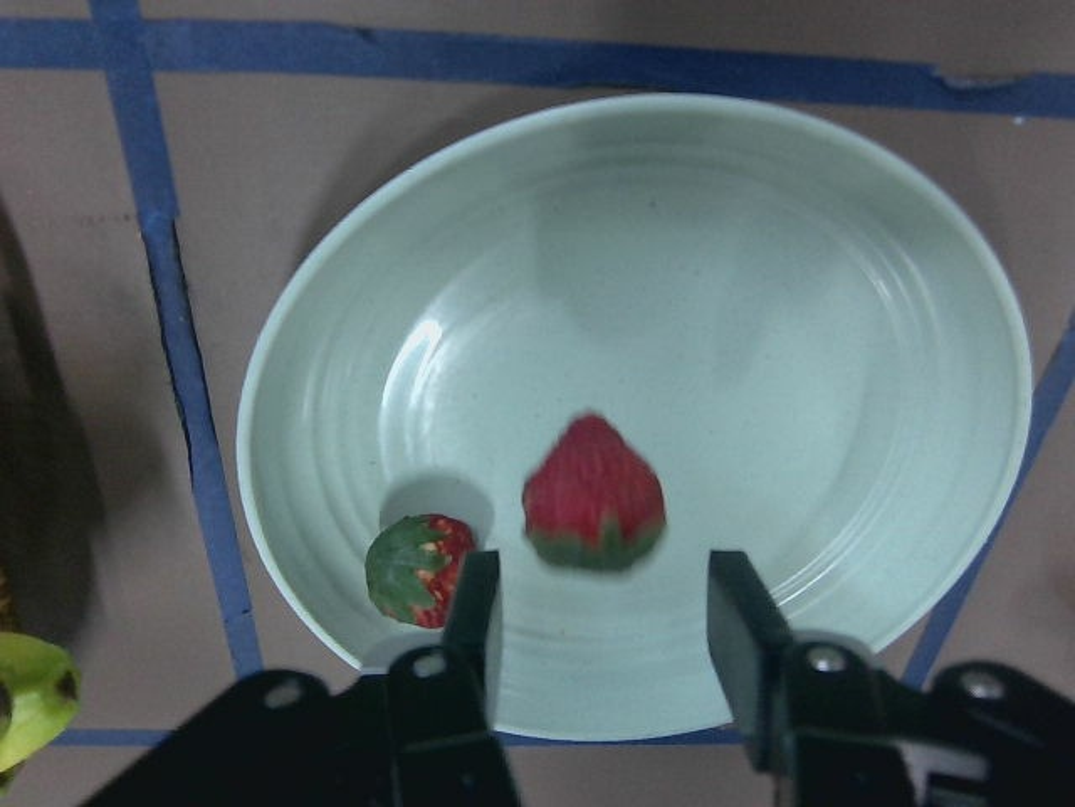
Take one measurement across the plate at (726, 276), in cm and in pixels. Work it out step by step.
Physical size ≈ 19.0 cm
Opposite edges: (276, 583), (985, 243)
Size in the image = √((985 − 276)² + (583 − 243)²) = 786 px
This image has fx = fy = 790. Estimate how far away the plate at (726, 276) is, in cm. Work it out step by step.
Distance from the camera = focal length × physical size ÷ size in the image = 790 × 19.0 ÷ 786 = 19.1 cm
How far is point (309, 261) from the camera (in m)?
0.163
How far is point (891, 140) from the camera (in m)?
0.181
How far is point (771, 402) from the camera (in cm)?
21.2
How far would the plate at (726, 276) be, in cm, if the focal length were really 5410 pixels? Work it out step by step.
Distance from the camera = focal length × physical size ÷ size in the image = 5410 × 19.0 ÷ 786 = 130.8 cm
